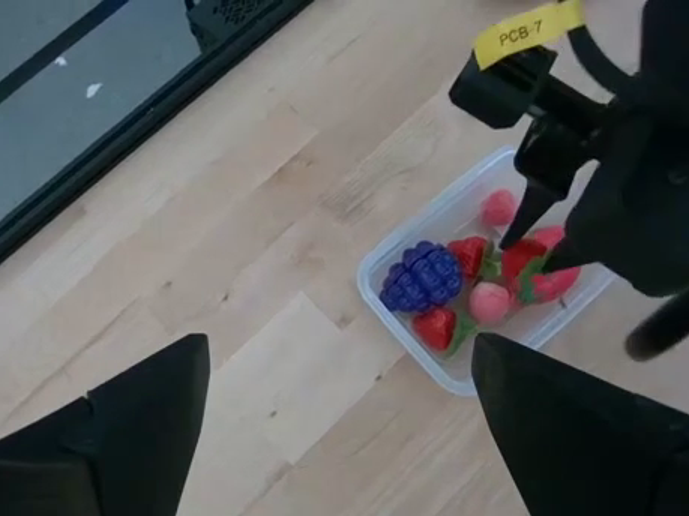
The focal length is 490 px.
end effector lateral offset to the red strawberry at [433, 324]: right by 9 centimeters
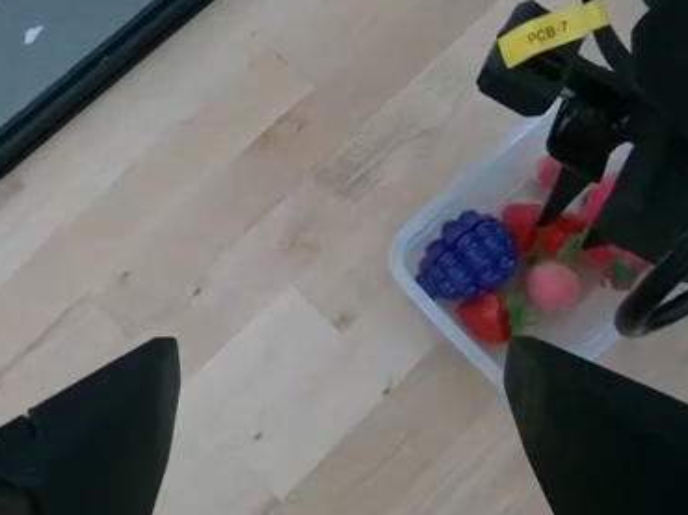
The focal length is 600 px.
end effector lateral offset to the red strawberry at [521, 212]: right by 13 centimeters
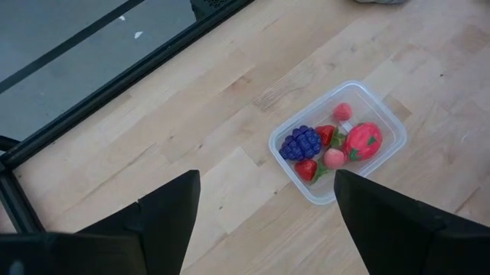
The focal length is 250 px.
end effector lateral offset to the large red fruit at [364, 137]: right by 15 centimeters
